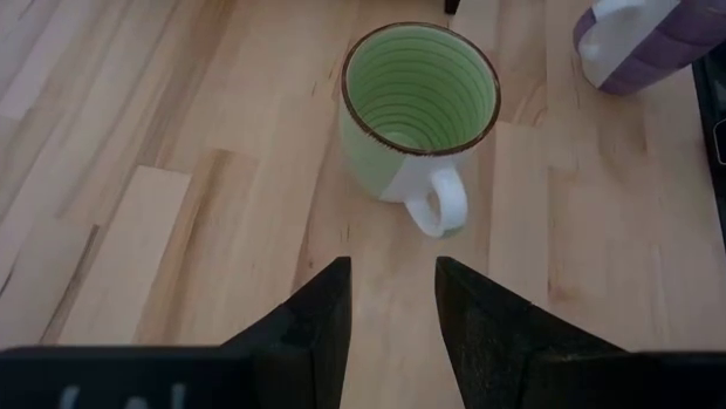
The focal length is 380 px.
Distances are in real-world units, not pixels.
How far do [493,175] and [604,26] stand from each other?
143mm

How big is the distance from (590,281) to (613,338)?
1.65 inches

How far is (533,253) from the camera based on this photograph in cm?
29.1

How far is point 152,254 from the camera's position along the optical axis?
26.3 cm

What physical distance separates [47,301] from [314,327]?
27.3 cm

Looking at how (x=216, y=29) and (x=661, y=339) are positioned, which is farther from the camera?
(x=216, y=29)

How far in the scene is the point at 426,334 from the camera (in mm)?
261

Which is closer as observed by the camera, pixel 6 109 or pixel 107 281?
pixel 107 281

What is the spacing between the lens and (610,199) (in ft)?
1.030

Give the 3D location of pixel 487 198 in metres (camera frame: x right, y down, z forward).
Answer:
(0.100, -0.005, 0.303)

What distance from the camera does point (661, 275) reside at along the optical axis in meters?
0.294

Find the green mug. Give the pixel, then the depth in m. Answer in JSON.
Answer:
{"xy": [422, 108], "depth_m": 0.263}

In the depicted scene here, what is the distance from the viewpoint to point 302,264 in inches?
10.66

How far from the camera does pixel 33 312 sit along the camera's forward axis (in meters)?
0.243

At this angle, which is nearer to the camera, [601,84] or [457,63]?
[457,63]

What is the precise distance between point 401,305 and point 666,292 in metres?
0.211

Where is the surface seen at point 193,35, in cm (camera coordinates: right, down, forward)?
(-14.9, -14.8, 33.4)

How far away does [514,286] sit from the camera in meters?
0.279
